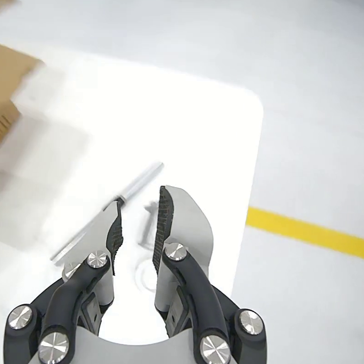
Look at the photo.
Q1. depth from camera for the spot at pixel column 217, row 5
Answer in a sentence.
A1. The camera is separated from the spot at pixel column 217, row 5 by 68.9in.

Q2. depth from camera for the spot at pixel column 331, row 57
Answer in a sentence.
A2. The camera is separated from the spot at pixel column 331, row 57 by 65.7in.

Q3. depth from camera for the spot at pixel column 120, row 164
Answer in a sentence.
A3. The camera is separated from the spot at pixel column 120, row 164 by 14.9in.

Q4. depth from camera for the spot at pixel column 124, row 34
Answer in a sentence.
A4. The camera is separated from the spot at pixel column 124, row 34 by 58.4in.

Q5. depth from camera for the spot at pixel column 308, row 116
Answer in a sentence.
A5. The camera is separated from the spot at pixel column 308, row 116 by 55.0in.

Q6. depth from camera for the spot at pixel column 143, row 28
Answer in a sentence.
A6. The camera is separated from the spot at pixel column 143, row 28 by 60.4in.

